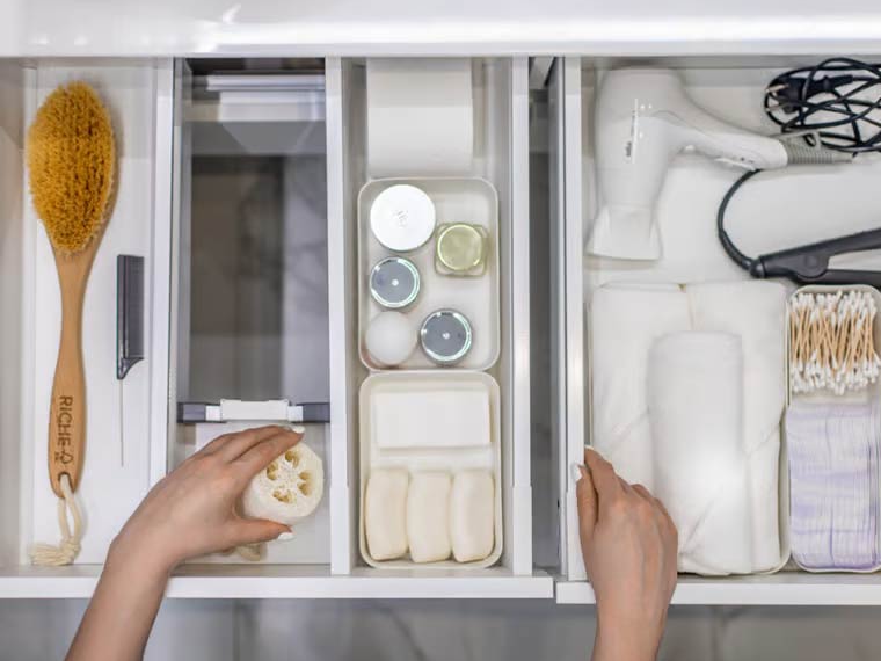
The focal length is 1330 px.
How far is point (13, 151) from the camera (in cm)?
117.9
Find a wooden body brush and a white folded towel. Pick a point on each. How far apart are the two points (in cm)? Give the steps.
Wooden body brush: at (74, 246), depth: about 116.5 cm
White folded towel: at (758, 389), depth: about 112.7 cm
Offset across the image: about 60.5 cm
Depth offset = 116.5 - 112.7 = 3.8 cm
Distance = sqrt(offset across the image^2 + depth offset^2) = sqrt(60.5^2 + 3.8^2) = 60.6 cm
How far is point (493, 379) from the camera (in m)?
1.164
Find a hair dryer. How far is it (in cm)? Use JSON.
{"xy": [652, 147], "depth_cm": 115.4}
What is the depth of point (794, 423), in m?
1.131
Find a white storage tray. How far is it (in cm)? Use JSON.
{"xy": [783, 450], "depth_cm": 114.3}
